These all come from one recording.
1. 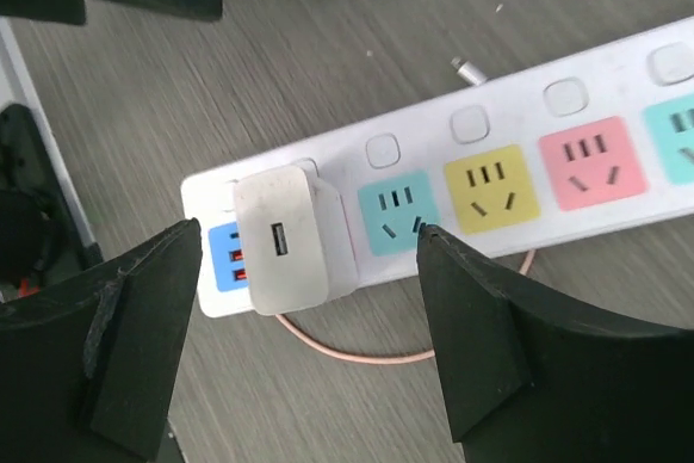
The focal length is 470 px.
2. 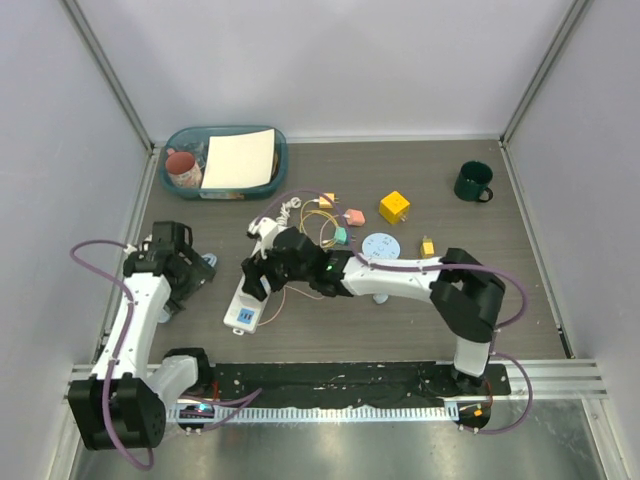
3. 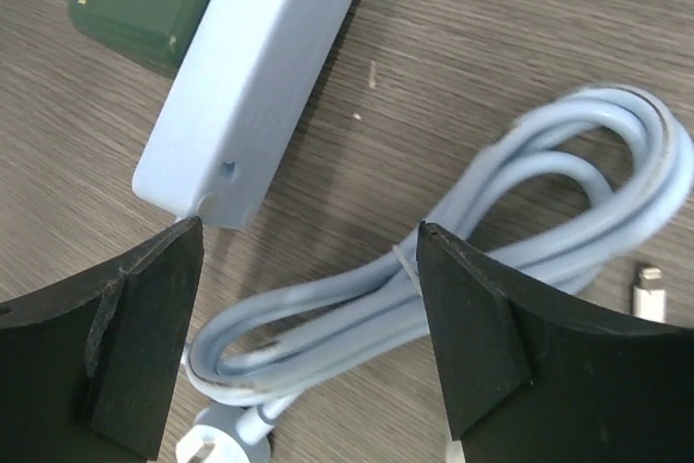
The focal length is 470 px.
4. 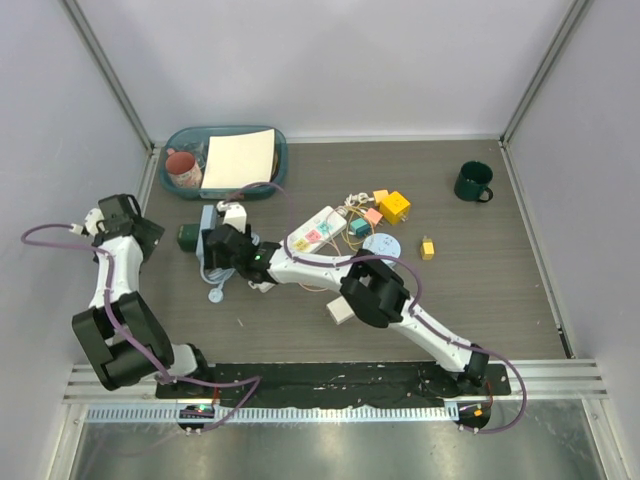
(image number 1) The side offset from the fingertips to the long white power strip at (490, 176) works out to 8 centimetres to the right.
